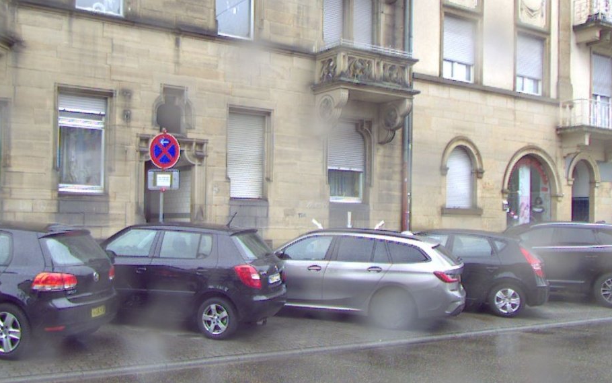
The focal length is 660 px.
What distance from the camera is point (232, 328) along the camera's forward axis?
915cm

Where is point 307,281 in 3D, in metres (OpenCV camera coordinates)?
(0.00, 1.41, 10.82)

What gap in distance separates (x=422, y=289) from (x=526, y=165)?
16.6 m

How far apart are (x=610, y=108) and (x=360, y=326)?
1994 centimetres

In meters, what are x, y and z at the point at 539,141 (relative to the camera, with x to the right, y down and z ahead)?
(7.75, -1.59, 23.64)

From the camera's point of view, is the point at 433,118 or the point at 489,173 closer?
the point at 433,118

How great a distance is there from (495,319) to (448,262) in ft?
5.47

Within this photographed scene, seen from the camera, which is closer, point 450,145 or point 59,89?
point 59,89

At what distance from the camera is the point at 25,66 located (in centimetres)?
1288

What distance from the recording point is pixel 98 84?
13921mm

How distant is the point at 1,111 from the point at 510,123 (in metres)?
16.1

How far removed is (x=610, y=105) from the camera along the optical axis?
26670mm

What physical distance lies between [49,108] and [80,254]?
21.5ft

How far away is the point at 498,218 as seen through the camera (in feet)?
72.7

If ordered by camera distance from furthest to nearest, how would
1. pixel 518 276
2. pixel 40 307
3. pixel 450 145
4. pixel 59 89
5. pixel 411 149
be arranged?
pixel 450 145
pixel 411 149
pixel 59 89
pixel 518 276
pixel 40 307

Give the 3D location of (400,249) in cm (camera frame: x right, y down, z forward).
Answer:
(146, 88, 1071)

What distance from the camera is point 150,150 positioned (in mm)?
11388

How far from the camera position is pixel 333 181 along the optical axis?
62.2 feet

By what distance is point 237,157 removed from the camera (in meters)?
16.4

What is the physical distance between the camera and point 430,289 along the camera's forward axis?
10.5m

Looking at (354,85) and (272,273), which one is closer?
(272,273)

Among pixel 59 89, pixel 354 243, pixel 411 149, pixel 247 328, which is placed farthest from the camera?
pixel 411 149

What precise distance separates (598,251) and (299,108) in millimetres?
7475
